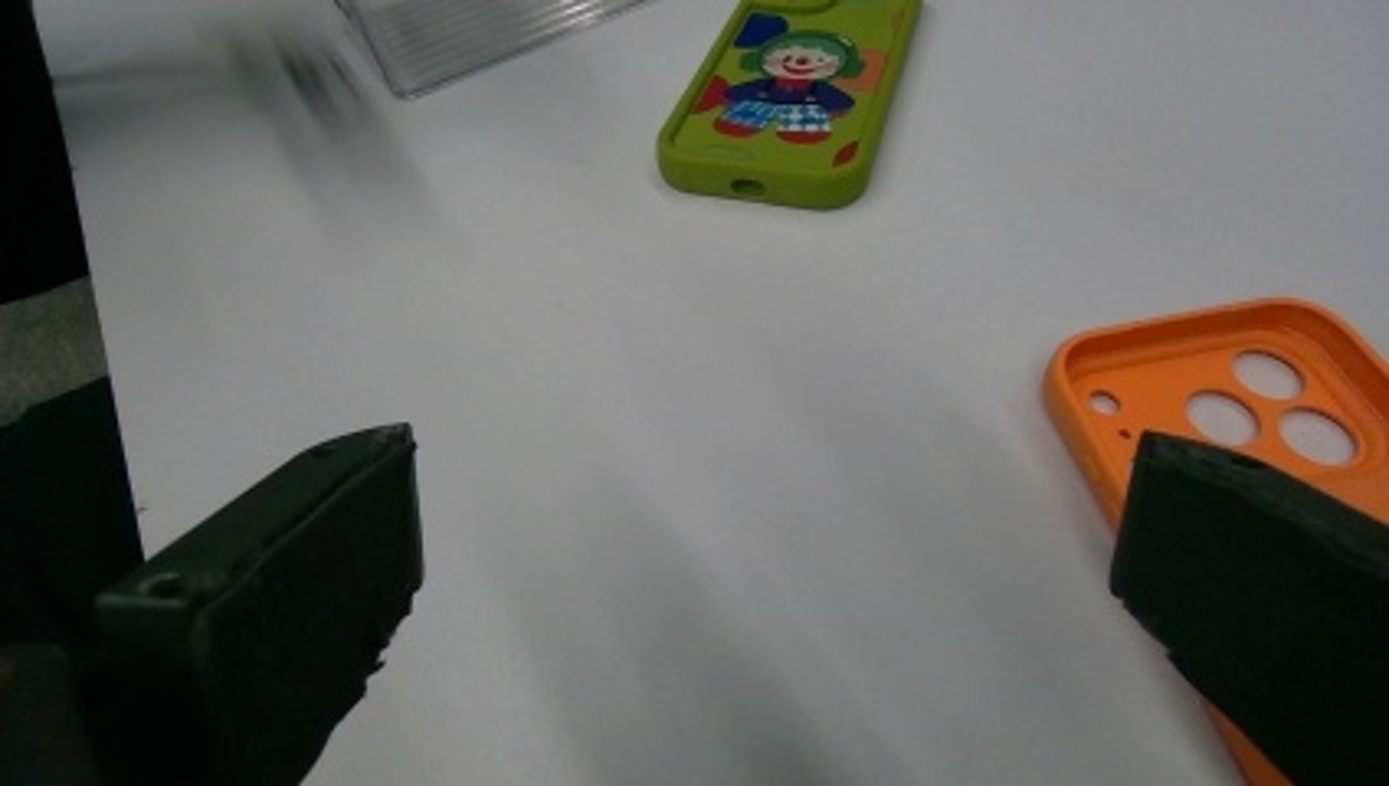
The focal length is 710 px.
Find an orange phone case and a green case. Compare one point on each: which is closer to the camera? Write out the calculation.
Orange phone case: pixel (1131, 374), depth ≈ 18.7 cm
Green case: pixel (778, 119), depth ≈ 25.4 cm
Depths: 18.7 < 25.4
Answer: orange phone case
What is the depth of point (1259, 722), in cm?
7.2
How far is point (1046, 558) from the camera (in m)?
0.16
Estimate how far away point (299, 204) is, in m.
0.28
